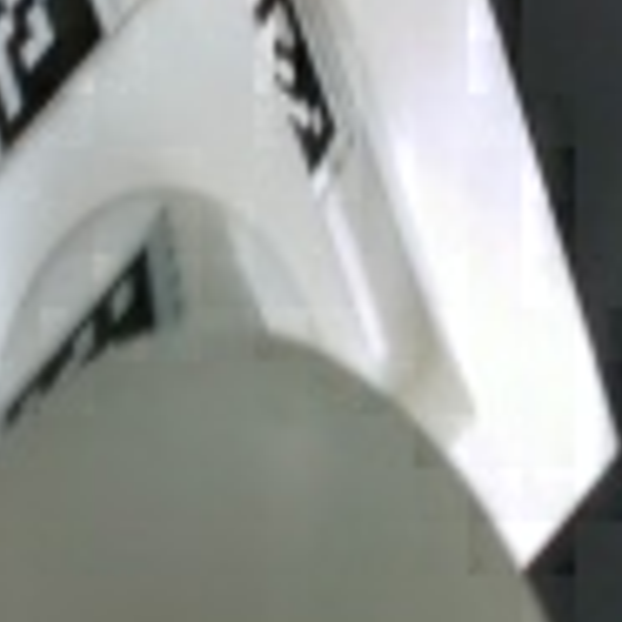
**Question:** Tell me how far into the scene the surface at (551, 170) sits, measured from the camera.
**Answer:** About 21.7 cm

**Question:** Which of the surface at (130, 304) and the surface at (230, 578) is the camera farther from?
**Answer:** The surface at (130, 304)

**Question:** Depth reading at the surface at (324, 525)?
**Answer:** About 7.6 cm

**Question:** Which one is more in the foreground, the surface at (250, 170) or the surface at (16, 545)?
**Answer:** The surface at (16, 545)

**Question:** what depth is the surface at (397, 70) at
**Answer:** About 17.5 cm

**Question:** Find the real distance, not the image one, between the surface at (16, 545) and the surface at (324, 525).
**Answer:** About 2.2 cm

